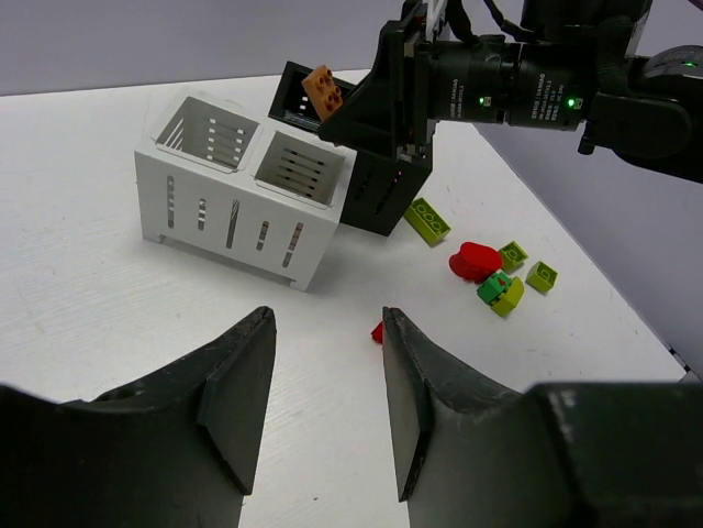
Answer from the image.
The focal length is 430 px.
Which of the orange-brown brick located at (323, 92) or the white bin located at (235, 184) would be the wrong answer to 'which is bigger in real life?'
the orange-brown brick
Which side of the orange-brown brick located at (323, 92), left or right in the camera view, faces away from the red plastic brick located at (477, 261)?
left
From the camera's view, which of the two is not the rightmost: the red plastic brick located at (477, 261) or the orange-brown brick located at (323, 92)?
the orange-brown brick
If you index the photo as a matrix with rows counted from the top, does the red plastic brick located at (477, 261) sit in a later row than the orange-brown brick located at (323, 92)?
yes
